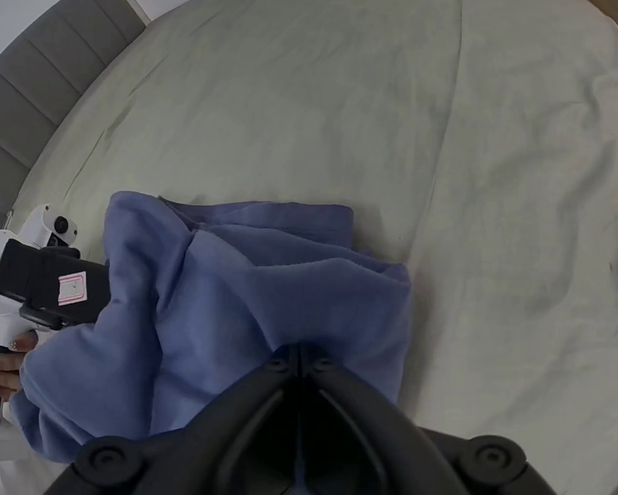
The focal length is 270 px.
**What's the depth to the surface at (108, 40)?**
Approximately 64.2 cm

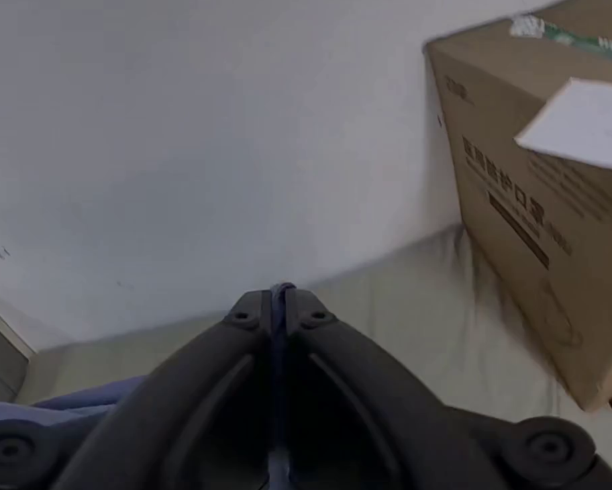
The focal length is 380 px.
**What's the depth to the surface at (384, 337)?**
Approximately 84.2 cm

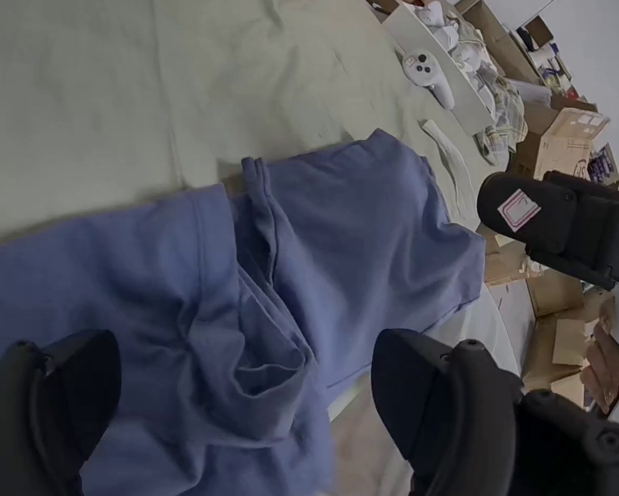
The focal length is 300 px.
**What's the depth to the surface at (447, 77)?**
Approximately 47.9 cm

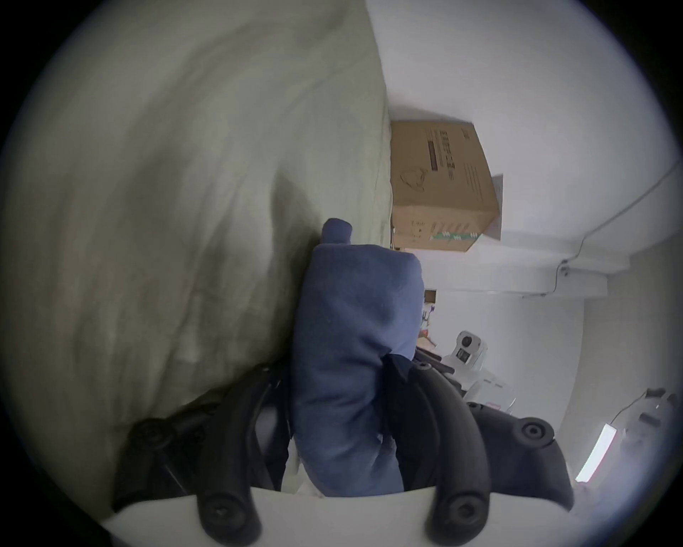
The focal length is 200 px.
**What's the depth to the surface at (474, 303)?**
Approximately 274.3 cm

